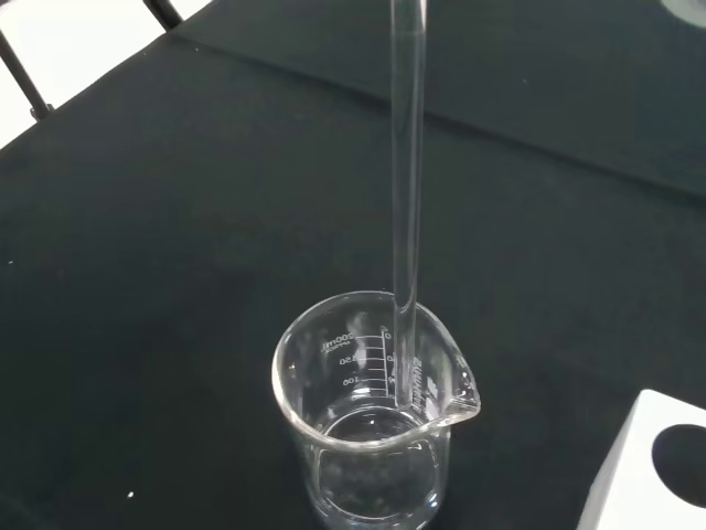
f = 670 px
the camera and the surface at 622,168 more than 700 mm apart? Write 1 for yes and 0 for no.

0

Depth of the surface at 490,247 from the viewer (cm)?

40.7 cm

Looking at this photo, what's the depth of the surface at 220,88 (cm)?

53.5 cm

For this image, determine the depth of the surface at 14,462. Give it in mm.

336 mm

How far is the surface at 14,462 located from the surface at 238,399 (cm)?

11.2 cm

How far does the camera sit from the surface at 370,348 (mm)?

288 mm

